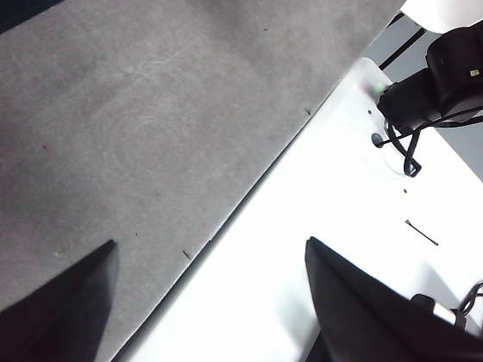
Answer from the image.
Operator: Say the depth of the black equipment at <448, 77>. (Unit: mm) Just the number.
Robot: 388
Operator: How much should the claw move across and up or down to aim at the black equipment at <448, 77>? (Unit: mm) Just the number. Use signs: + is right and down.
Robot: [+231, -8]
